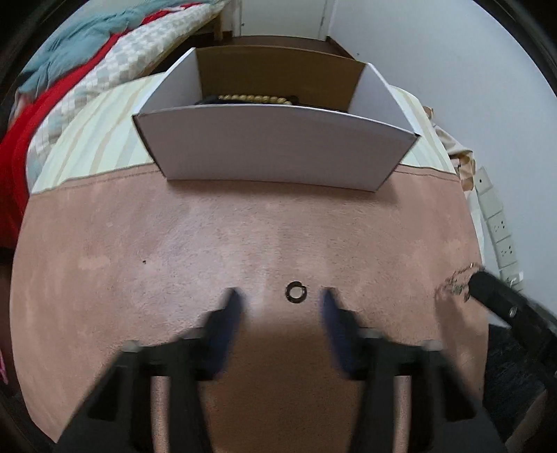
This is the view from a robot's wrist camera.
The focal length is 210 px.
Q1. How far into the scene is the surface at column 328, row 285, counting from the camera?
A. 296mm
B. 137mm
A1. B

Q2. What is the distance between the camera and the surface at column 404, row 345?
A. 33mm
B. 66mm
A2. B

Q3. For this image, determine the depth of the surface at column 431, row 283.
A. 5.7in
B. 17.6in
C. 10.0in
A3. A

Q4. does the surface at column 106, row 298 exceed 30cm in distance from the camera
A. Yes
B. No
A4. B

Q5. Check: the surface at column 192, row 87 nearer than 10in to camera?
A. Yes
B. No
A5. A

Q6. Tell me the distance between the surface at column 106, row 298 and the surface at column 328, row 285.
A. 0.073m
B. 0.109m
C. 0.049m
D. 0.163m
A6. D

